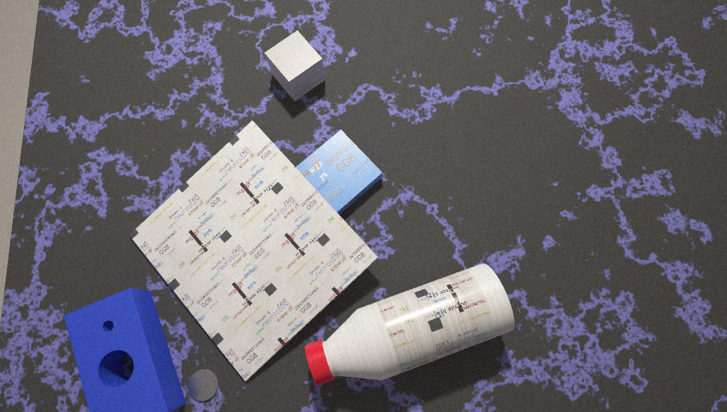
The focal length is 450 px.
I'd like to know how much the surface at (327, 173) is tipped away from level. 0 degrees
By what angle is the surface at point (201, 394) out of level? 0 degrees
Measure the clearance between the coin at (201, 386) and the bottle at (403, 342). 7.7cm
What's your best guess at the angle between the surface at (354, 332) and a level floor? 39 degrees
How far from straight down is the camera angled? 14 degrees
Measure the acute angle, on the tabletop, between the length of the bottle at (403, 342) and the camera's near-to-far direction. 69 degrees
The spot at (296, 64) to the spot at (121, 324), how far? 24.6cm
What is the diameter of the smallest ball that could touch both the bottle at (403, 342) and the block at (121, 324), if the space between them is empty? 10.4cm
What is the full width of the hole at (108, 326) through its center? 0.8cm
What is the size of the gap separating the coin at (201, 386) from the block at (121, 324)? 0.5cm
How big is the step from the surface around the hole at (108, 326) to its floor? 1.0cm
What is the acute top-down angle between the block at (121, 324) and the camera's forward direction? 25 degrees
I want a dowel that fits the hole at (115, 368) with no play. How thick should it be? 2.5cm
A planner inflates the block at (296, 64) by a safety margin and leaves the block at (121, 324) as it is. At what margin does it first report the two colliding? 20.5cm
